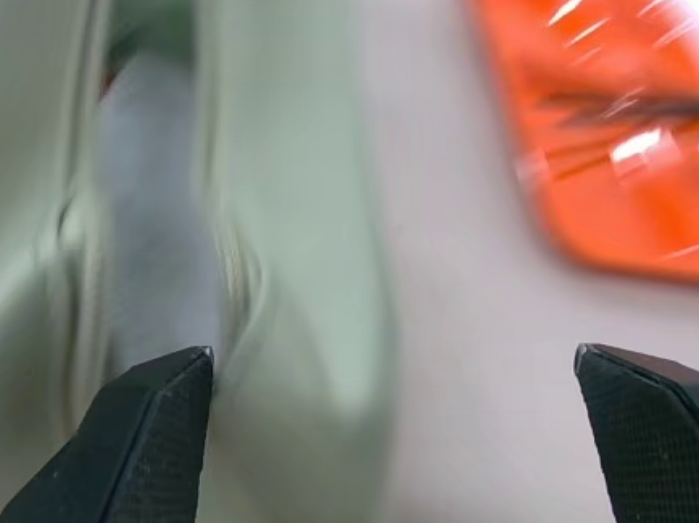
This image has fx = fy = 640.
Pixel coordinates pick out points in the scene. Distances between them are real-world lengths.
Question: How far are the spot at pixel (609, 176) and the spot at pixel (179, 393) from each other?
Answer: 0.405 metres

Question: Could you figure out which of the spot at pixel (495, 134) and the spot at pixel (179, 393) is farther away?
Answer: the spot at pixel (495, 134)

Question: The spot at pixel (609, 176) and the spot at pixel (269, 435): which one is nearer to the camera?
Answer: the spot at pixel (269, 435)

